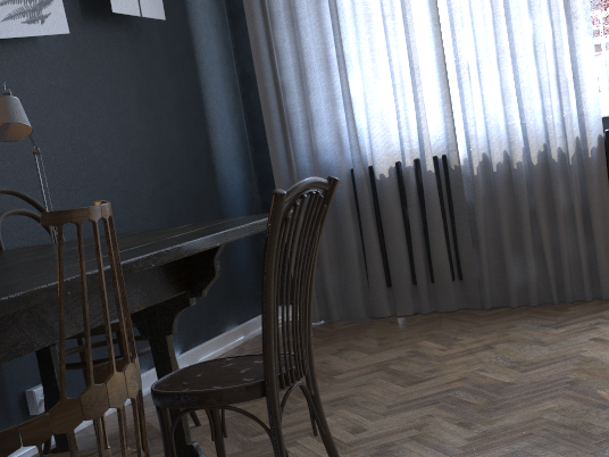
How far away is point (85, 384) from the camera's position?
351 cm

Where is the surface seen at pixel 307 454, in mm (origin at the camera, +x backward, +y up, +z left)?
(-2928, -665, -8)

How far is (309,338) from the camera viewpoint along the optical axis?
7.76 ft

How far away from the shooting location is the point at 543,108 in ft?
14.6

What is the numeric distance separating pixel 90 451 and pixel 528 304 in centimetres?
308

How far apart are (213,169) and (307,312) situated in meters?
2.66

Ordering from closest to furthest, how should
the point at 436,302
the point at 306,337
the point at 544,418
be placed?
the point at 306,337
the point at 544,418
the point at 436,302

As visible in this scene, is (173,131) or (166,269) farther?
(173,131)

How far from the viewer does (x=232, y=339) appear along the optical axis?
4.83 metres

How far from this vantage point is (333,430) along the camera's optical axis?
10.3ft

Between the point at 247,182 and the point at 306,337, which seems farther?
the point at 247,182

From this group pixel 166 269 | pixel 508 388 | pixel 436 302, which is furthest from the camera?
pixel 436 302

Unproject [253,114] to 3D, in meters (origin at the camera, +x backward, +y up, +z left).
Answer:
(-5.26, 0.58, 0.26)

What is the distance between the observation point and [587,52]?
4.40m

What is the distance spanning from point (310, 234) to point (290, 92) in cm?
282

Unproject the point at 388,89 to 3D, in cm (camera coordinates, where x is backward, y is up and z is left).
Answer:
(-482, 65, -39)

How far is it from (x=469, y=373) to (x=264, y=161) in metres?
2.08

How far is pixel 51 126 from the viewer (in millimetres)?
3839

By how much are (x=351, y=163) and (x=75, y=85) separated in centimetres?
147

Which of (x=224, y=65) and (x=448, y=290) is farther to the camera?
(x=224, y=65)

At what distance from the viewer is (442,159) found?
4739mm

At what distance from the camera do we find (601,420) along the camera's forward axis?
2790 mm

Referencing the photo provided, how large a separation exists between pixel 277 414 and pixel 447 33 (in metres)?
2.85
